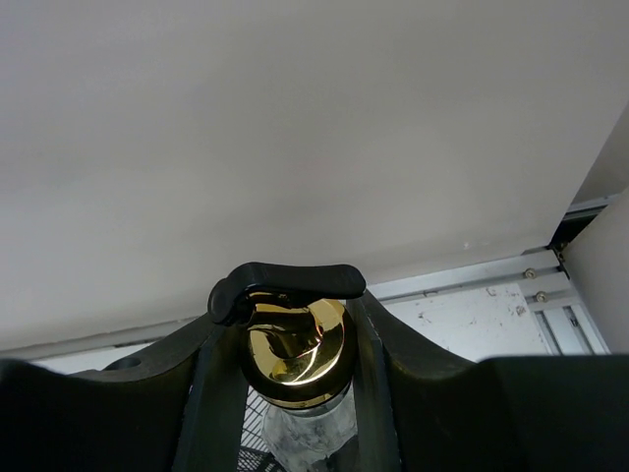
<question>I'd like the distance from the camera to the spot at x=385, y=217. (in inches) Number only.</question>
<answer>14.6</answer>
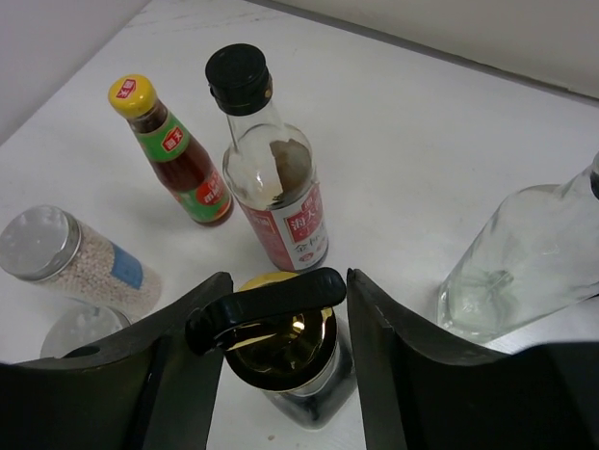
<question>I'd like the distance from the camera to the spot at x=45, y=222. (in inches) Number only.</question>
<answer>11.2</answer>
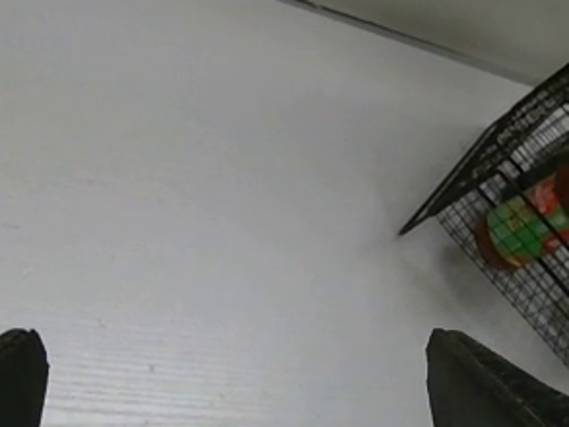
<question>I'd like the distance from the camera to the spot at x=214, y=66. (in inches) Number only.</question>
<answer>24.7</answer>
